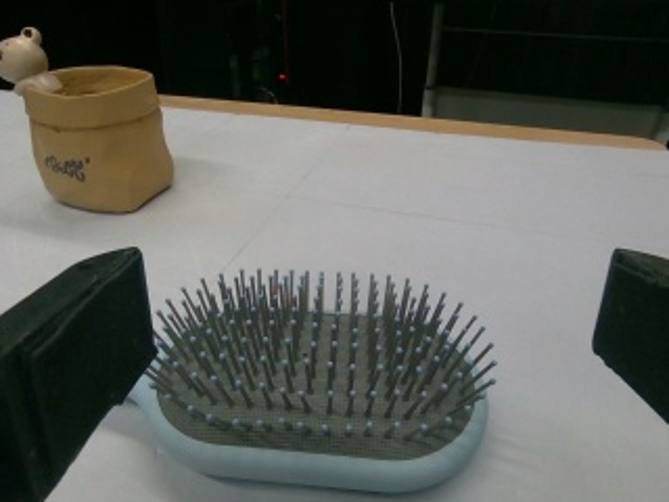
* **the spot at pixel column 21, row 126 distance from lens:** 44.0 cm
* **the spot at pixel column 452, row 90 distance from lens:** 162.6 cm
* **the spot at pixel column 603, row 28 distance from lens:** 137.3 cm
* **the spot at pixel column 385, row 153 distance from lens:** 36.7 cm
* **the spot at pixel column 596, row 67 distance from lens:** 143.4 cm
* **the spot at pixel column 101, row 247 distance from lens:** 26.1 cm
